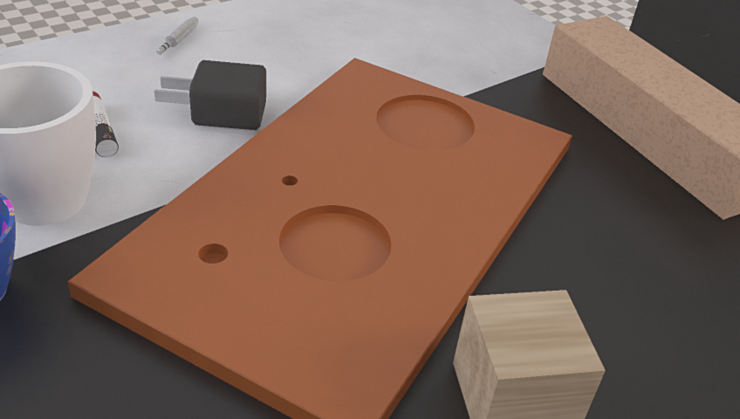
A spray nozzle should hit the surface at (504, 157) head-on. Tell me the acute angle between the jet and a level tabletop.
90 degrees
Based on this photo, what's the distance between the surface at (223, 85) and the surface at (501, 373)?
21 cm
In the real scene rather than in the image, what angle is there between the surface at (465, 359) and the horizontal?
90 degrees
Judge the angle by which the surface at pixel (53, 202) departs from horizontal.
75 degrees
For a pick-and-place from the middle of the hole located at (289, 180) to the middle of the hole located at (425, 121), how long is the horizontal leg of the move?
8 cm
